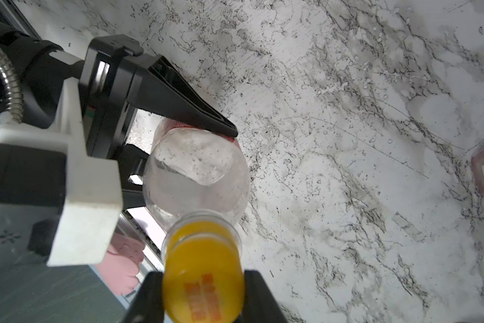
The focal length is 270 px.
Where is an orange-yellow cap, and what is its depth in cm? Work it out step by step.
Location: (203, 288)
Edge pixels: (163, 276), (243, 276)
Span in the image = 243 - 163 = 80 px
Actual span ≈ 2.5 cm
Distance from the camera = focal length × actual span / span in the image = 270 × 2.5 / 80 = 8.4 cm
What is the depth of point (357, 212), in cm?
35.8
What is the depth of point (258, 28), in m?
0.307
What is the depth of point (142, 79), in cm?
15.9
